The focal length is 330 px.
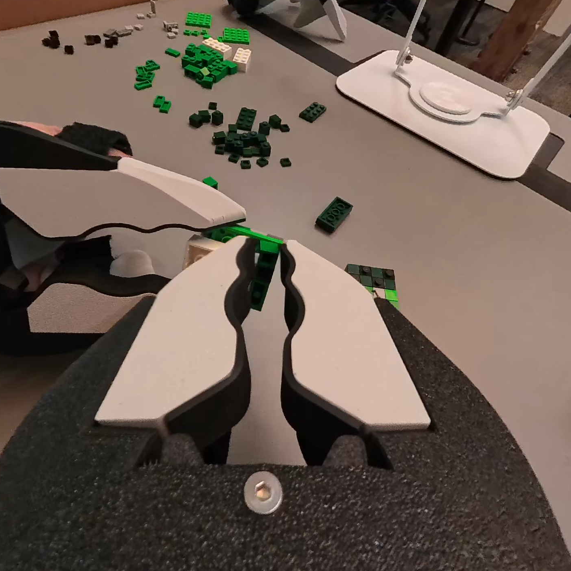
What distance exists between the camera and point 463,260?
266 mm

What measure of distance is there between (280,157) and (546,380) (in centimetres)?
25.8

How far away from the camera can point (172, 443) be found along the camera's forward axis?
0.059 meters

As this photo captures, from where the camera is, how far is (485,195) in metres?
0.314

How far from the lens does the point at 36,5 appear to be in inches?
13.06

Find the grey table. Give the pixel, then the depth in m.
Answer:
(425, 257), 0.262 m

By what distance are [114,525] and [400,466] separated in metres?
0.046

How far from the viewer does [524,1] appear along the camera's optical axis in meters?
1.711

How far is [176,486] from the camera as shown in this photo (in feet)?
0.167

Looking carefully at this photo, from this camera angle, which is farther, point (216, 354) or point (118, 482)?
point (216, 354)

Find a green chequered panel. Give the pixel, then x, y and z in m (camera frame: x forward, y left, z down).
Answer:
[376,282], at (0.220, -0.059, -0.004)

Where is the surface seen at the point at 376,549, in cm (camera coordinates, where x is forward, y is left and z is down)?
(4.7, -1.2, 3.5)

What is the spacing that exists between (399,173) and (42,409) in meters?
0.321

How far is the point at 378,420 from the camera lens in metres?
0.066

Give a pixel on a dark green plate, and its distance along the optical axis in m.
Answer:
(334, 214), 0.259 m

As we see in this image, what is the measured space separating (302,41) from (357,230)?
330mm

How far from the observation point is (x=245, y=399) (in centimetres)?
8.0

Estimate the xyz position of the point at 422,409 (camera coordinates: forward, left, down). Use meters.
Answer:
(0.069, -0.027, 0.024)
